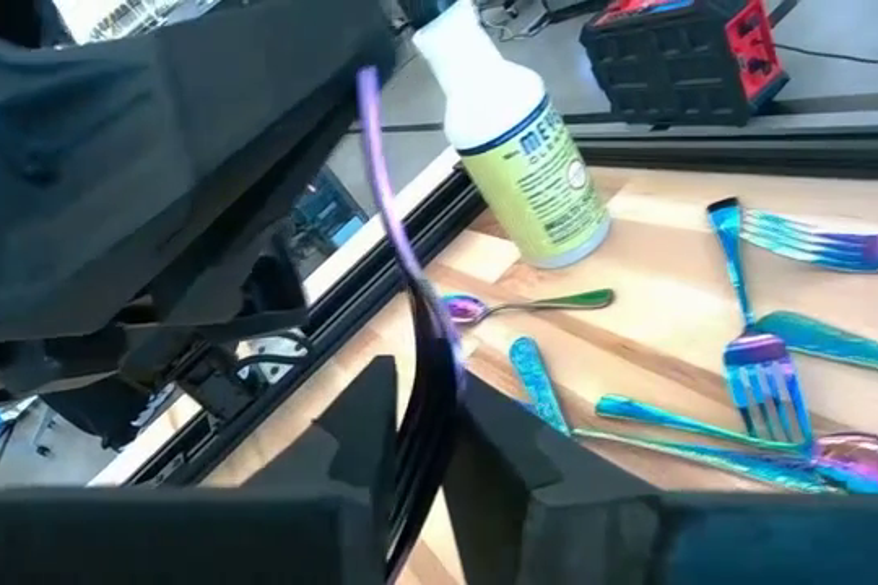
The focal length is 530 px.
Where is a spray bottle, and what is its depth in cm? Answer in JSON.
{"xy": [508, 135], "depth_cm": 32.4}
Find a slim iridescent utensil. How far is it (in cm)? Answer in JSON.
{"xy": [756, 359], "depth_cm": 23.1}
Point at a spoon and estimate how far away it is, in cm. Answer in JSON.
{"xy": [469, 309], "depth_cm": 39.6}
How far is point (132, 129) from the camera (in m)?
0.089
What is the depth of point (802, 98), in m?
1.437
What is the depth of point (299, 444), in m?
0.068
